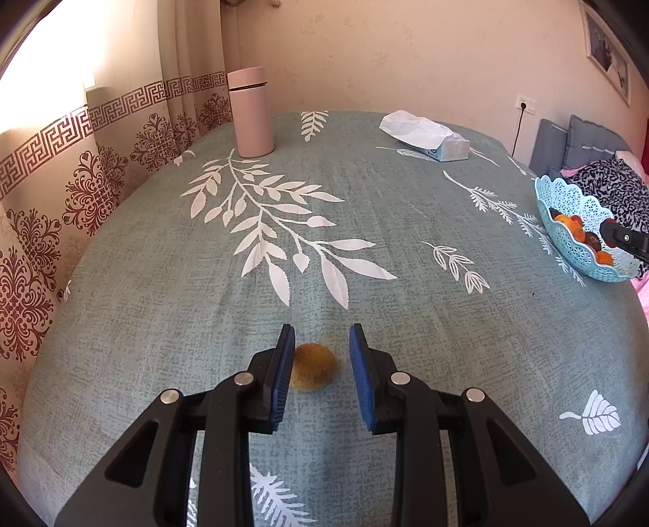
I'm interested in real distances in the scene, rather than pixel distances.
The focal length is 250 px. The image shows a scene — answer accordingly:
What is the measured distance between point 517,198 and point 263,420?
1.472ft

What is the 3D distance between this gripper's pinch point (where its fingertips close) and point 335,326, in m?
0.034

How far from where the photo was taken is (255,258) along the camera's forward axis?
211 mm

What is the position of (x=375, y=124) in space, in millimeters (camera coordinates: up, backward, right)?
(317, -478, 119)

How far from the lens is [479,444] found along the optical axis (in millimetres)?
44

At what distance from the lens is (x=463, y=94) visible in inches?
34.44

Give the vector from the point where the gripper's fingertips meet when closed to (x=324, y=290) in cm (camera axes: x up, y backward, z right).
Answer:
(1.8, -5.5, 0.3)

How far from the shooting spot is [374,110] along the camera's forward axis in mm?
976

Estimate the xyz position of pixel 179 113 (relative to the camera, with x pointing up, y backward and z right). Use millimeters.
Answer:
(366, -438, -337)

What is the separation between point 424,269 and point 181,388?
20.5 cm

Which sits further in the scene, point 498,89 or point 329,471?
point 498,89

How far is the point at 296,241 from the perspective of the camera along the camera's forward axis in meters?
0.229

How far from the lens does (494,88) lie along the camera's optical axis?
2.668 feet

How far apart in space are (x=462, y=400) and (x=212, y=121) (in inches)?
34.29

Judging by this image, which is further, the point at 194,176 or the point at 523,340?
the point at 194,176

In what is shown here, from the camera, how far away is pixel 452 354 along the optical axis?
0.466 feet

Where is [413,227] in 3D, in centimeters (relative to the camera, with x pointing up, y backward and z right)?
(4.2, -24.5, 9.5)

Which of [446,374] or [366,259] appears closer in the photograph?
[446,374]

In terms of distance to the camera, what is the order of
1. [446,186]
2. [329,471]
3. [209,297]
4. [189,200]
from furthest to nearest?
[446,186] > [189,200] > [209,297] > [329,471]

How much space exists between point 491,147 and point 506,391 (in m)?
0.598

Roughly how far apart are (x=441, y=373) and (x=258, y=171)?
1.084 feet

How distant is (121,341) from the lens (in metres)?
0.139

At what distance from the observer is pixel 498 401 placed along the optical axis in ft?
0.368

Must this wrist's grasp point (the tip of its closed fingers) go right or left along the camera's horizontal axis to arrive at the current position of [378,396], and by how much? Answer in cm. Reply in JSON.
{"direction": "right", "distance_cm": 1.9}

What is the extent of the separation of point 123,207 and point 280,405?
35.1 centimetres

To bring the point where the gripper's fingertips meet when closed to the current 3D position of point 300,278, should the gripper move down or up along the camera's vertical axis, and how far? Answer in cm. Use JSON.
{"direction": "up", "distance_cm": 2.6}

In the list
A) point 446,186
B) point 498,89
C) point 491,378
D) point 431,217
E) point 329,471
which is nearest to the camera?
point 329,471
